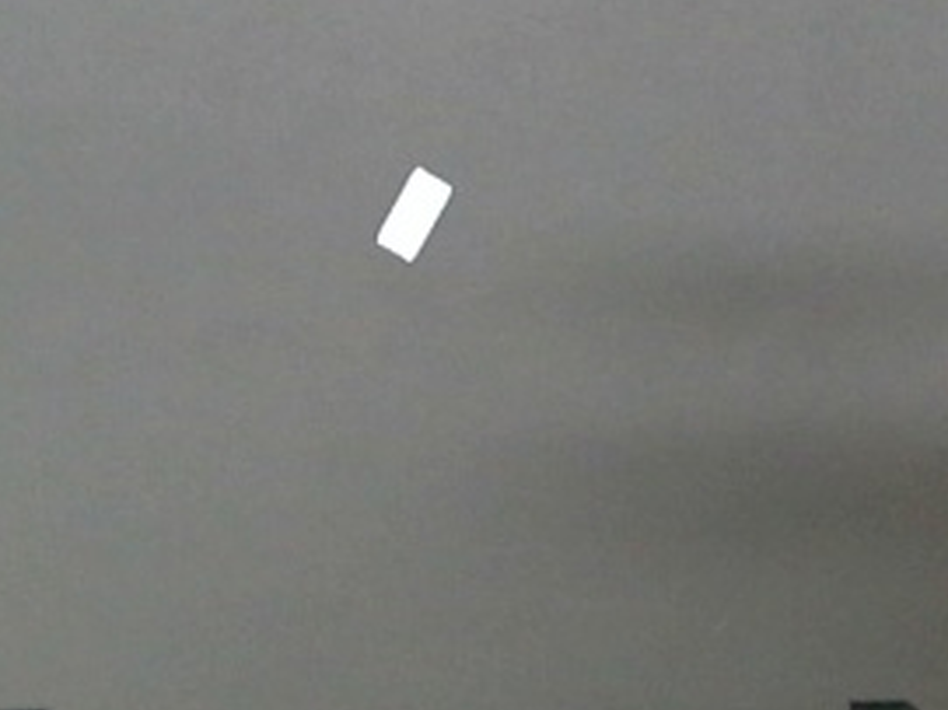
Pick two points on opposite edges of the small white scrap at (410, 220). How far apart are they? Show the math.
Real span ≈ 3.8 cm
Opposite edges: (392, 254), (436, 175)
Apparent span = √((436 - 392)² + (254 - 175)²) = 90 px
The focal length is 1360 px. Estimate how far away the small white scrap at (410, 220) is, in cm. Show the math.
Depth = focal length · real span / apparent span = 1360 · 3.8 / 90 = 57.4 cm
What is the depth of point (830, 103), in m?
0.550
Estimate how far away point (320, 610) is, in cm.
61.4
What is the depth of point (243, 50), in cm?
54.5
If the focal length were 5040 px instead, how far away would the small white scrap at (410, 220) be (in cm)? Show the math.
Depth = focal length · real span / apparent span = 5040 · 3.8 / 90 = 212.8 cm
